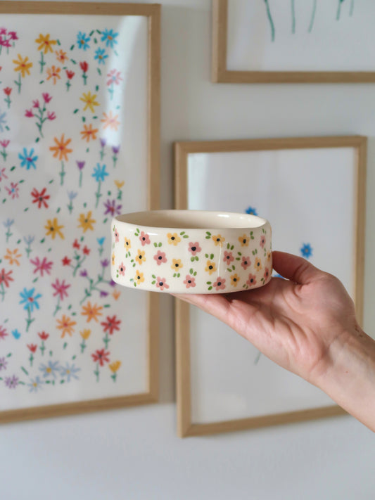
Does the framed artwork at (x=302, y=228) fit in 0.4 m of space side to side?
Yep
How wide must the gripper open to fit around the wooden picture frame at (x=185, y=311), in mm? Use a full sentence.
Measured across, the wooden picture frame at (x=185, y=311) comes to 291 mm.
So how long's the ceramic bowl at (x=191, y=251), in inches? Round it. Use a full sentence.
In the real world, the longest dimension of the ceramic bowl at (x=191, y=251) is about 7 in.
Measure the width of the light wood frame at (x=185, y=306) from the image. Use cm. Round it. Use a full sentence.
The physical width of the light wood frame at (x=185, y=306) comes out to 30 cm.
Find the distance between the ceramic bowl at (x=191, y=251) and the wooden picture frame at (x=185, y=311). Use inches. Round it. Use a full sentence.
The distance from the ceramic bowl at (x=191, y=251) to the wooden picture frame at (x=185, y=311) is 14 in.
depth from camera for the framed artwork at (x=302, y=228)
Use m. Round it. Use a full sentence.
The camera is separated from the framed artwork at (x=302, y=228) by 1.32 m.
